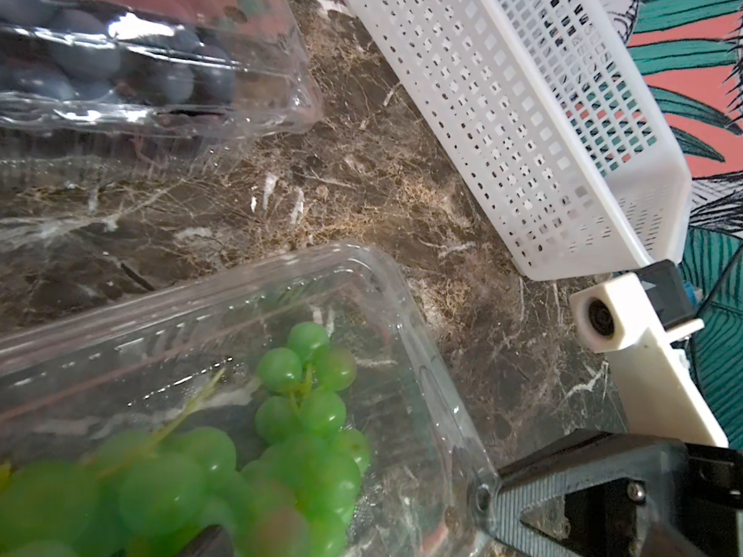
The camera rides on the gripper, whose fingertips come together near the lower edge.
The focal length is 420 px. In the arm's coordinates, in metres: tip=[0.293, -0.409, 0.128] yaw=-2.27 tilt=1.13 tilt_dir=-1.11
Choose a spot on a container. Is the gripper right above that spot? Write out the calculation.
Container: pixel (20, 399)
Where the gripper would land: (326, 549)
Gap right in the image ~ -0.087 m
Gap up in the image ~ 0.041 m
Image right, in the arm's axes = (cos(yaw), sin(yaw)) = (cos(-2.27), sin(-2.27)) = (-0.644, -0.765)
Image up, in the arm's axes = (-sin(yaw), cos(yaw)) = (0.765, -0.644)
Move = gap right * image right + gap up * image up = -0.087 * (-0.644, -0.765) + 0.041 * (0.765, -0.644) = (0.087, 0.040) m
New position = tip + move = (0.293, -0.409) + (0.087, 0.040) = (0.380, -0.369) m
Length of the move = sqrt(0.087**2 + 0.040**2) = 0.096 m
Lined up (within 0.02 m)? 0.096 >= 0.02, so no
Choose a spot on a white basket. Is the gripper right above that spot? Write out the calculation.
White basket: pixel (490, 27)
Where the gripper would land: (326, 549)
Gap right in the image ~ 0.048 m
Gap up in the image ~ 0.256 m
Image right, in the arm's axes = (cos(yaw), sin(yaw)) = (cos(-2.27), sin(-2.27)) = (-0.644, -0.765)
Image up, in the arm's axes = (-sin(yaw), cos(yaw)) = (0.765, -0.644)
Move = gap right * image right + gap up * image up = 0.048 * (-0.644, -0.765) + 0.256 * (0.765, -0.644) = (0.165, -0.202) m
New position = tip + move = (0.293, -0.409) + (0.165, -0.202) = (0.458, -0.611) m
Length of the move = sqrt(0.165**2 + (-0.202)**2) = 0.261 m
Lined up (within 0.02 m)? 0.261 >= 0.02, so no
